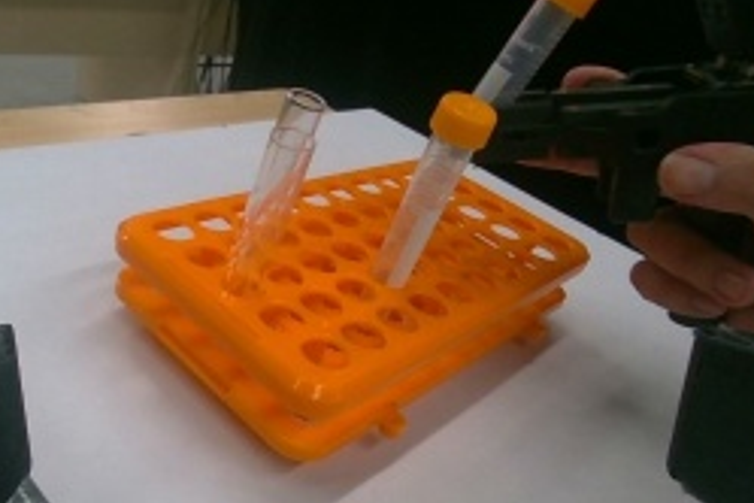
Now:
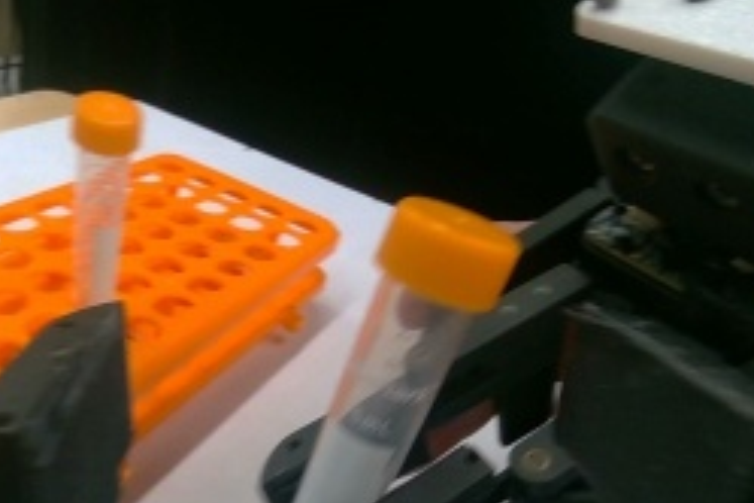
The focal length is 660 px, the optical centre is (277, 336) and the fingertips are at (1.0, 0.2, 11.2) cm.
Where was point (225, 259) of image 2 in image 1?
[491, 259]
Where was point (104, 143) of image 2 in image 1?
[459, 137]
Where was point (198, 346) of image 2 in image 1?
[470, 332]
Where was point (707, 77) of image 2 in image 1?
out of view
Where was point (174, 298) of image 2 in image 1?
[453, 285]
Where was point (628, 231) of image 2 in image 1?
out of view
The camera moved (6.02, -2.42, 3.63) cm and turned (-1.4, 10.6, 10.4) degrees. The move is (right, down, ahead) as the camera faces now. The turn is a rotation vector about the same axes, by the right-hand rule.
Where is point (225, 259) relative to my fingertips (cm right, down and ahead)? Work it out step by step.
Match in image 1: (491, 259)
Lens distortion: small
With the camera's turn undone = (491, 259) rotated by (1.4, -10.6, -10.4) degrees = (346, 221)
Parallax in x = 346 - 225 = 121 px
Pixels from centre = 346 - 277 = 69 px
Depth = (focal length × move right - pixels from centre × move ahead) / parallax = (660 × 6.02 - 69 × 3.63) / 121 = (3973.2 - 250.47) / 121 = 3722.73 / 121 = 30.8 cm
Right of the camera = (x - centre x) × depth / focal length = (225 - 277) × 30.8 / 660 = -2.4 cm
Down from the camera = (y - centre y) × depth / focal length = (259 - 336) × 30.8 / 660 = -3.6 cm
From the fingertips = (right, down, depth) - fingertips = (-2.4, -3.6, 30.8) - (1.0, 0.2, 11.2) = (-3.4, -3.8, 19.6) cm
If I closed now, would that point be between the fingertips? no
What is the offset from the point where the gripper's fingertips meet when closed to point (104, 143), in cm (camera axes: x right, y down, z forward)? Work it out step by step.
Match in image 1: (459, 137)
Lens distortion: small
With the camera's turn undone = (459, 137) rotated by (1.4, -10.6, -10.4) degrees = (295, 107)
Parallax in x = 295 - 104 = 191 px
Pixels from centre = 295 - 277 = 18 px
Depth = (focal length × move right - pixels from centre × move ahead) / parallax = (660 × 6.02 - 18 × 3.63) / 191 = (3973.2 - 65.34) / 191 = 3907.86 / 191 = 20.5 cm
Right of the camera = (x - centre x) × depth / focal length = (104 - 277) × 20.5 / 660 = -5.4 cm
Down from the camera = (y - centre y) × depth / focal length = (143 - 336) × 20.5 / 660 = -6.0 cm
From the fingertips = (right, down, depth) - fingertips = (-5.4, -6.0, 20.5) - (1.0, 0.2, 11.2) = (-6.4, -6.2, 9.3) cm
If I closed now, would that point be between the fingertips? no
